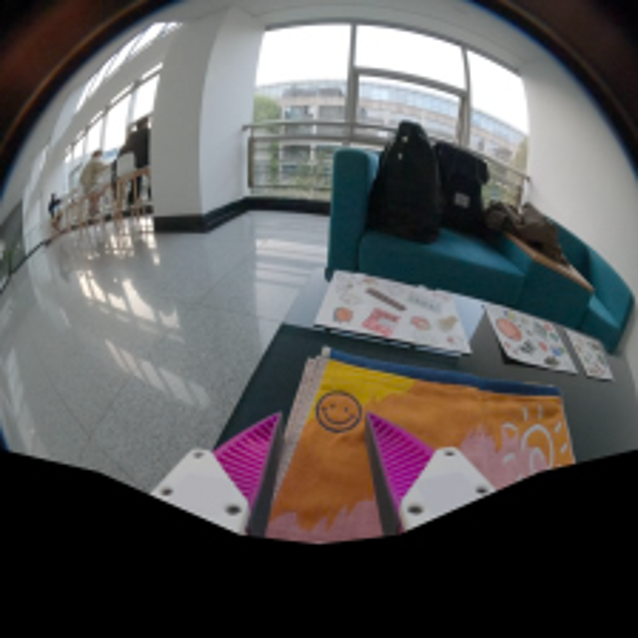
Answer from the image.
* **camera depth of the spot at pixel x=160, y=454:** 51.6 centimetres
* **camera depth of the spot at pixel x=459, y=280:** 67.9 centimetres
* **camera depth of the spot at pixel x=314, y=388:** 22.3 centimetres
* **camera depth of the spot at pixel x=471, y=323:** 33.3 centimetres
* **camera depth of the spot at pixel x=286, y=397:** 22.5 centimetres
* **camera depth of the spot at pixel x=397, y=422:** 19.3 centimetres
